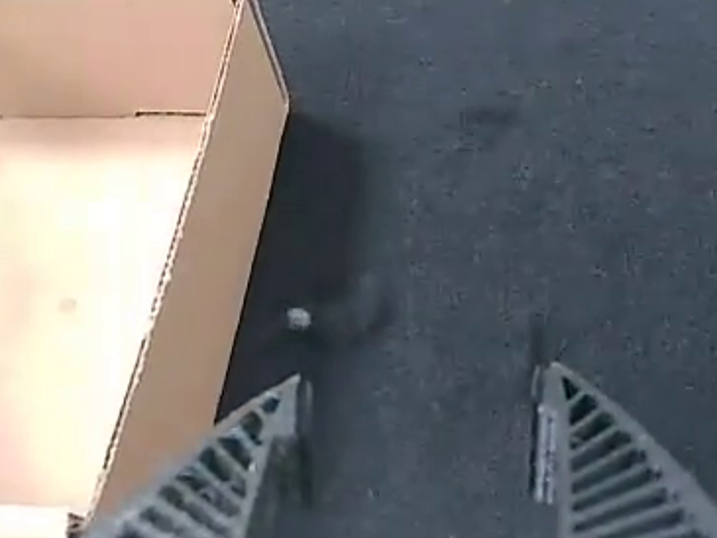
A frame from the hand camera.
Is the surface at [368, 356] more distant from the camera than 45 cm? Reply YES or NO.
NO

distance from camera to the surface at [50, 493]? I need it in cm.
24.7 cm

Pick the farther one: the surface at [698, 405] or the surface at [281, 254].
The surface at [281, 254]

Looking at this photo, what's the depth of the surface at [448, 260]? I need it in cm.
26.3 cm

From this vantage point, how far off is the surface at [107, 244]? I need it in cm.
28.9 cm

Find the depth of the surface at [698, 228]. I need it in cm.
25.1 cm

